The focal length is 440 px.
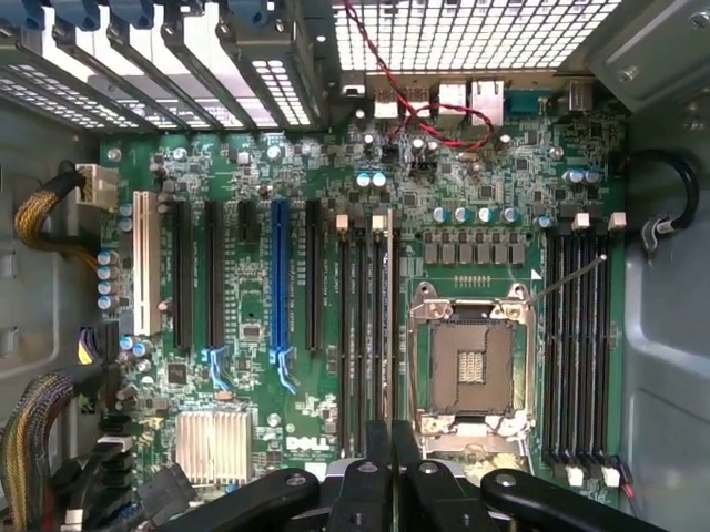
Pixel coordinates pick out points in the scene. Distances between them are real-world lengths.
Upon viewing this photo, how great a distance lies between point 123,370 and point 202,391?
5.2 cm

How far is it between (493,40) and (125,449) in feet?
1.00

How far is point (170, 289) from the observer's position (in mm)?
272

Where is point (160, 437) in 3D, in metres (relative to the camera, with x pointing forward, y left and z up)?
(0.276, 0.123, -0.106)

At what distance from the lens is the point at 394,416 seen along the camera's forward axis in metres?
0.27

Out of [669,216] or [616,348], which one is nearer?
[669,216]

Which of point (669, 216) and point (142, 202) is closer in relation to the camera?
point (669, 216)

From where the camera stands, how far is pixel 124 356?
26.3 cm

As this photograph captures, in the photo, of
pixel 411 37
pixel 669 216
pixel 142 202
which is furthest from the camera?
pixel 142 202

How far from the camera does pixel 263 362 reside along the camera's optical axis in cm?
27.2

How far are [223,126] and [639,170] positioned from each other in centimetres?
24.4

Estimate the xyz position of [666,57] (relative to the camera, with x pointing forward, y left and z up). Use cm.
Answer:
(17.0, -12.3, 8.4)

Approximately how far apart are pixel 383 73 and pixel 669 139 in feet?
0.49

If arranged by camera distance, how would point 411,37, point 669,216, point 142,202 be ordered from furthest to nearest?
point 142,202
point 669,216
point 411,37

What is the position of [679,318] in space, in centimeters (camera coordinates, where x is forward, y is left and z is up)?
(22.1, -16.6, -2.4)

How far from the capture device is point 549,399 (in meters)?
0.26

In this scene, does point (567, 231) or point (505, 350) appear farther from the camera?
point (505, 350)

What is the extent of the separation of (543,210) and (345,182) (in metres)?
0.12

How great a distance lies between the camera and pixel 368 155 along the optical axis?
26.6cm

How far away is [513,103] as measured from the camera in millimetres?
252

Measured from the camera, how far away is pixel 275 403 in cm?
27.2

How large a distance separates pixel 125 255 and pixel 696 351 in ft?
1.04

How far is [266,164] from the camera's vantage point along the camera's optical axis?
10.58 inches
